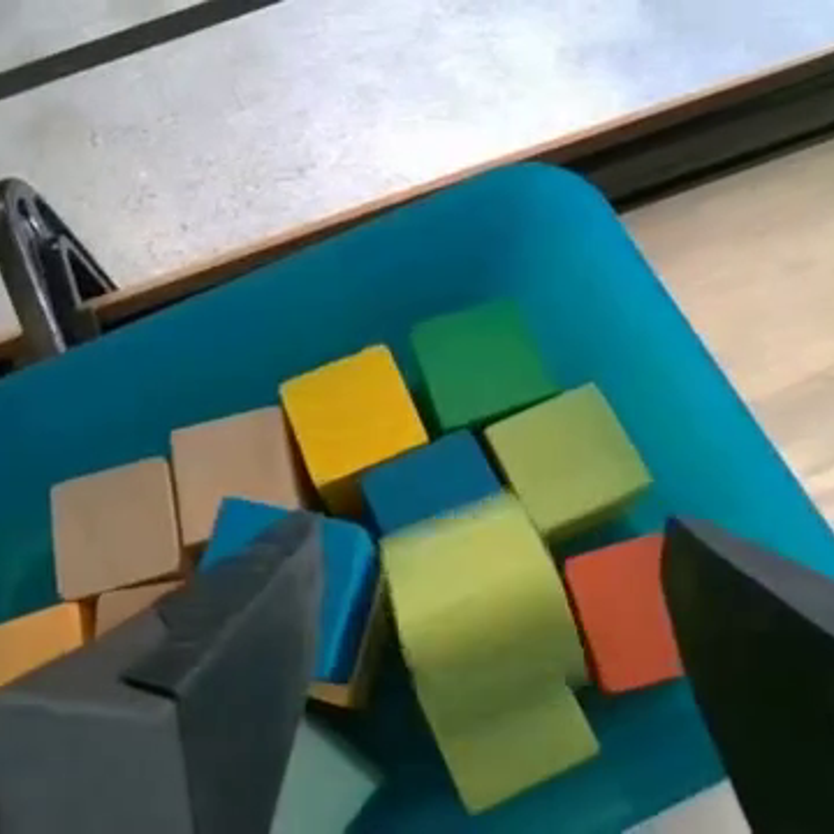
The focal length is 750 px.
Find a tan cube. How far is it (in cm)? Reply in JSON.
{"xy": [116, 543], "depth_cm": 17.7}
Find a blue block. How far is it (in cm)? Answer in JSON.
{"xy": [436, 478], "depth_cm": 17.6}
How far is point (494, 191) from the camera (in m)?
0.165
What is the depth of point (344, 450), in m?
0.180
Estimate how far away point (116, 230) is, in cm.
128.5
